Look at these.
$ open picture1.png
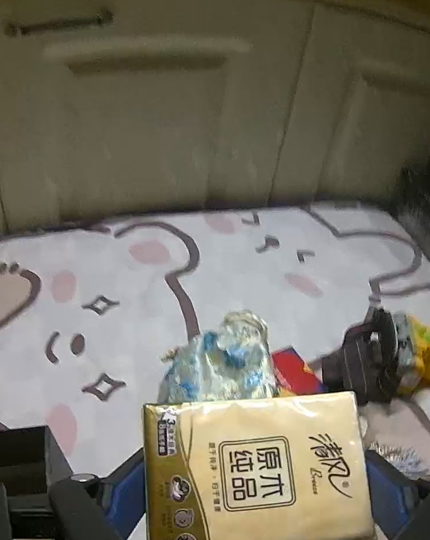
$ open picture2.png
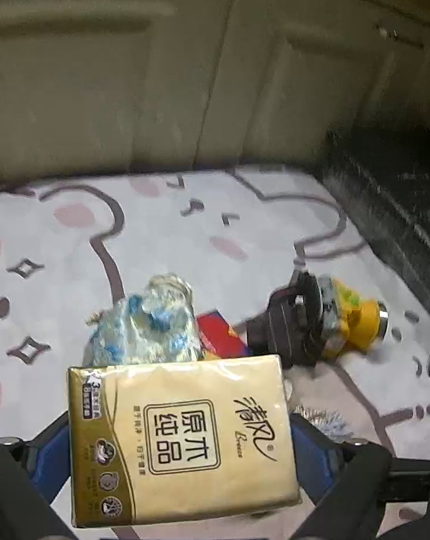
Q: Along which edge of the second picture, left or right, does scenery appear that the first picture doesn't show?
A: right
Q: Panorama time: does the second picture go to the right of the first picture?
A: yes
